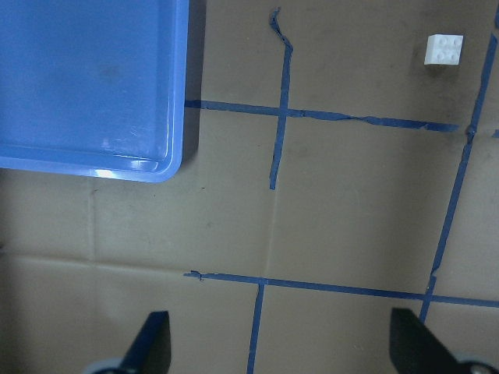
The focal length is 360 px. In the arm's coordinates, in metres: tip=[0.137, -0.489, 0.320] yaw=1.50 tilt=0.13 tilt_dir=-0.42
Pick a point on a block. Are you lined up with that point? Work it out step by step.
Block: pixel (444, 47)
Going straight down, the gripper lands at: (271, 178)
Error right in the picture ≈ 0.196 m
Error up in the picture ≈ 0.158 m
Picture right, in the arm's axes = (cos(yaw), sin(yaw)) = (cos(1.50), sin(1.50)) = (0.071, 0.997)
Picture up, in the arm's axes = (-sin(yaw), cos(yaw)) = (-0.997, 0.071)
Move = error right * picture right + error up * picture up = 0.196 * (0.071, 0.997) + 0.158 * (-0.997, 0.071) = (-0.144, 0.207) m
Goal = tip + move = (0.137, -0.489) + (-0.144, 0.207) = (-0.007, -0.282) m
Length of the move = sqrt((-0.144)^2 + 0.207^2) = 0.252 m
Lined up (within 0.02 m)? 0.252 >= 0.02, so no
